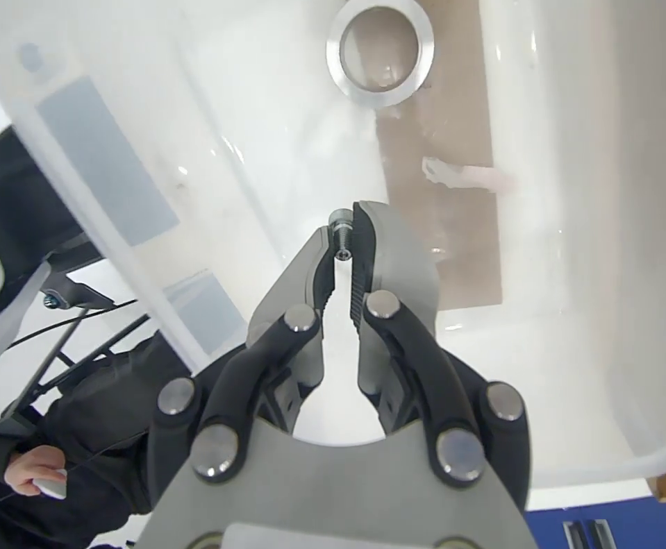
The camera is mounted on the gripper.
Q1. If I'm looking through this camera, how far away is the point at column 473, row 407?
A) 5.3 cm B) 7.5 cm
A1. B) 7.5 cm

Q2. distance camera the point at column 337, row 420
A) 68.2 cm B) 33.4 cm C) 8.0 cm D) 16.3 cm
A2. B) 33.4 cm

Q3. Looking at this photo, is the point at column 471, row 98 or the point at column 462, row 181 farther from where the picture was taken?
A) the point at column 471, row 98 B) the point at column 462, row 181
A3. B) the point at column 462, row 181

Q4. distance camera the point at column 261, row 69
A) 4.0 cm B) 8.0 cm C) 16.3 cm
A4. C) 16.3 cm

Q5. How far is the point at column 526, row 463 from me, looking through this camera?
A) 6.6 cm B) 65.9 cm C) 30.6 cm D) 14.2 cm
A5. A) 6.6 cm

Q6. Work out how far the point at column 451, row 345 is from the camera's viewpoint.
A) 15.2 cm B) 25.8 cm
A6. B) 25.8 cm

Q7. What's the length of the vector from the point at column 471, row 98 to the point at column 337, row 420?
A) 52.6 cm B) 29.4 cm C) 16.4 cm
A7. B) 29.4 cm

